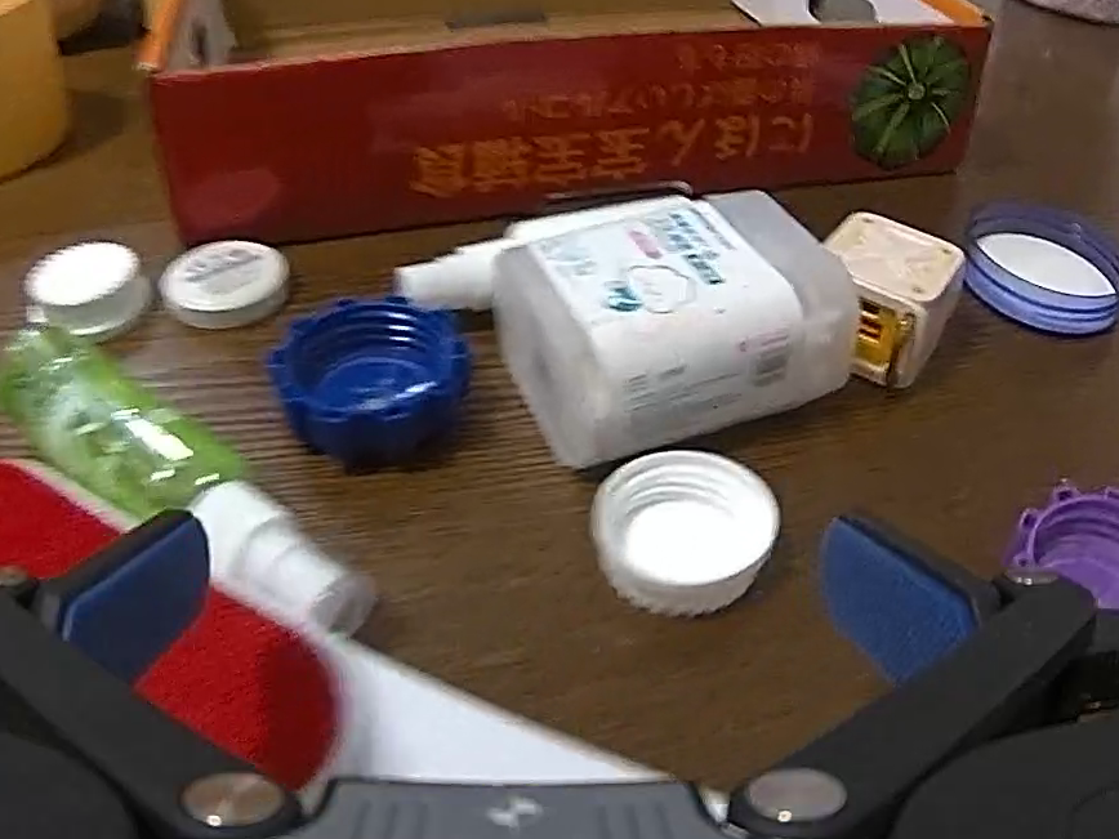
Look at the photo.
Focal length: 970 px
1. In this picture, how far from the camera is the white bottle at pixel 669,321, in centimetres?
Maybe 23 cm.
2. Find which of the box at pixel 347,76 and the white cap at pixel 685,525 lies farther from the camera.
The box is further away.
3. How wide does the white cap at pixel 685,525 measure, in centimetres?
Around 4 cm, I'd say.
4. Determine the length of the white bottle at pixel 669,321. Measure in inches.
around 4 in
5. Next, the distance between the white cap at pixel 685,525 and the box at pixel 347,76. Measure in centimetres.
Approximately 18 cm.
